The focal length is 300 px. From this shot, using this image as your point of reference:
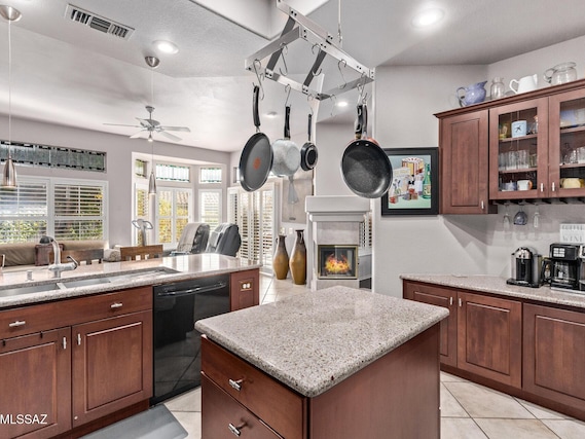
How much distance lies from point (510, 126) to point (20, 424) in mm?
3902

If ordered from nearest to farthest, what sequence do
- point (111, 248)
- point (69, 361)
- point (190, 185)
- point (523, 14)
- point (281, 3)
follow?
point (281, 3)
point (69, 361)
point (523, 14)
point (111, 248)
point (190, 185)

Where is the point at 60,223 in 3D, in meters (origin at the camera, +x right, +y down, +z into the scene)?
(-4.29, 0.08, 5.55)

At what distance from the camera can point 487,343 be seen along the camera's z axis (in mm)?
2389

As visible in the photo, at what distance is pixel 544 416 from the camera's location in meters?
2.13

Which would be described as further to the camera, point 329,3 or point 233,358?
point 329,3

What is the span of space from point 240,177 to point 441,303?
6.83 feet

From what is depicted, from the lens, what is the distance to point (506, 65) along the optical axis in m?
2.80

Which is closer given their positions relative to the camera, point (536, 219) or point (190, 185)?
point (536, 219)

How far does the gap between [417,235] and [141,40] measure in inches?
119

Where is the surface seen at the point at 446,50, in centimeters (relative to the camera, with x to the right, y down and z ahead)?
(134, -147, 268)

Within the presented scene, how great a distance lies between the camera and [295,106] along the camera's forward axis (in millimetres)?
4428

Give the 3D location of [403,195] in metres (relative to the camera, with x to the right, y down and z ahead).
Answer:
(1.09, -0.23, 3.00)

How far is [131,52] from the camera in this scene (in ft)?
9.22

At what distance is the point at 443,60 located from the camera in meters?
2.84

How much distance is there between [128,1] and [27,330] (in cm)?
211

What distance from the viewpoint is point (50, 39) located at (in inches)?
107

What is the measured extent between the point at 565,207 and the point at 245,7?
9.75ft

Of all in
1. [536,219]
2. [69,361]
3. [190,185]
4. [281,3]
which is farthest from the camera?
[190,185]

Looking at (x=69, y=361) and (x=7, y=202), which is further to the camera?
(x=7, y=202)

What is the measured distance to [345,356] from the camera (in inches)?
41.0

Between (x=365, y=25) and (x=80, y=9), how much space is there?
80.3 inches

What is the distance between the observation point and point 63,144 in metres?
5.49
